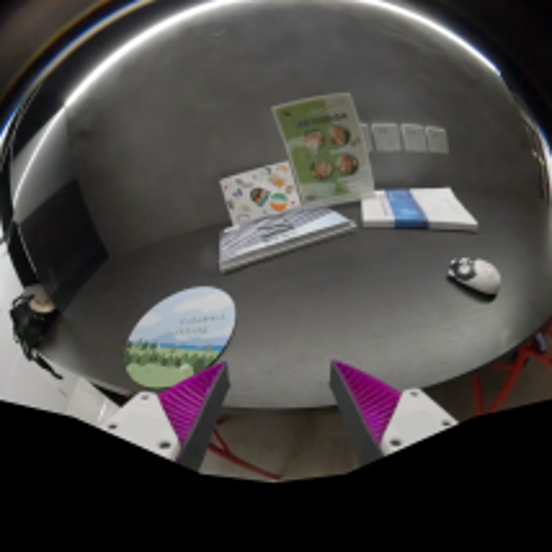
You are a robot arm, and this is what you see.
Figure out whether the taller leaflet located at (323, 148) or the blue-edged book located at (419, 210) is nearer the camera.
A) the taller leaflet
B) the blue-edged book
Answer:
B
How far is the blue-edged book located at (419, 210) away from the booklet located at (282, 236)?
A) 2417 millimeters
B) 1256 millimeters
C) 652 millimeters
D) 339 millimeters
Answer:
D
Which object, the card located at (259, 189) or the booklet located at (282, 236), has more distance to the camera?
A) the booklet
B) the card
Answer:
B
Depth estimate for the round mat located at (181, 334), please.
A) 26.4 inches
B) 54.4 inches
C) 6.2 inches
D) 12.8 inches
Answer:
D
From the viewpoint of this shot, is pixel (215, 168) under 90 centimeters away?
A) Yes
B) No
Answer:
A
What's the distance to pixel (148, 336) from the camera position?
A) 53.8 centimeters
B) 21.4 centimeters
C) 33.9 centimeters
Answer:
C
